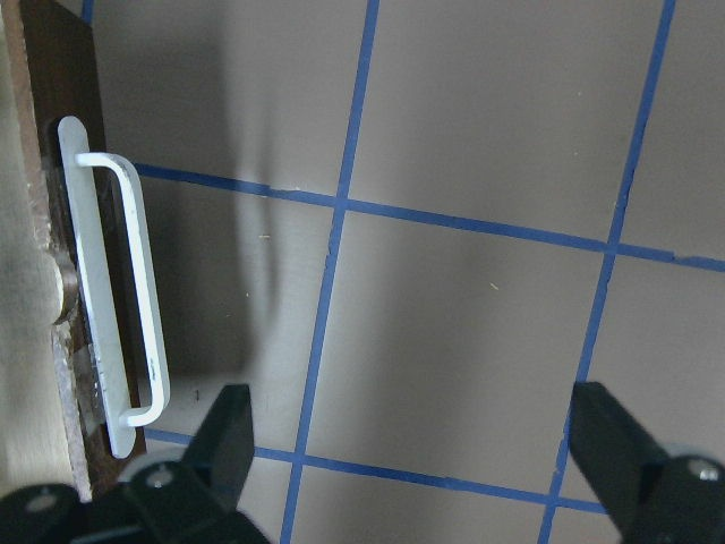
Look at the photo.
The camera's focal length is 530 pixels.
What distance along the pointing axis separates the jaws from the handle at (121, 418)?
0.144 meters from the fingertips.
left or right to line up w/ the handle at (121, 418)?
The handle at (121, 418)? left.
